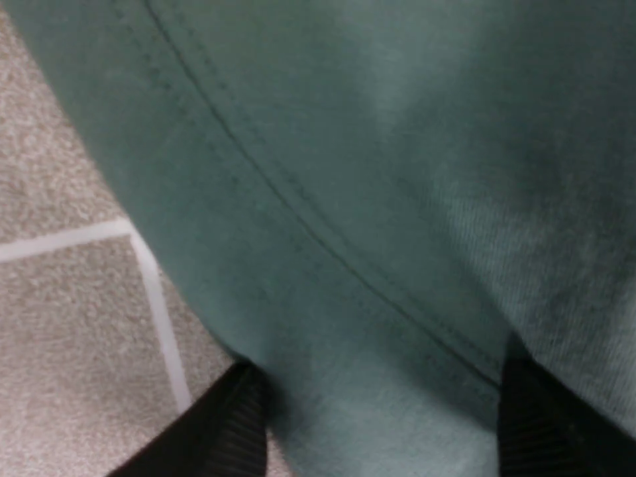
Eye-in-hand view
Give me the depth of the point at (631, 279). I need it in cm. Roughly 11.2 cm
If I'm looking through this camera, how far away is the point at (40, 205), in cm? Roughly 10.2 cm
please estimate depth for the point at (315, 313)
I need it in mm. Roughly 110 mm
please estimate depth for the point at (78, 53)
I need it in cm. Roughly 9.6 cm
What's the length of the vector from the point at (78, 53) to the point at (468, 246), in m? Roughly 0.072 m
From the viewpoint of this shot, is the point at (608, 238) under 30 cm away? Yes
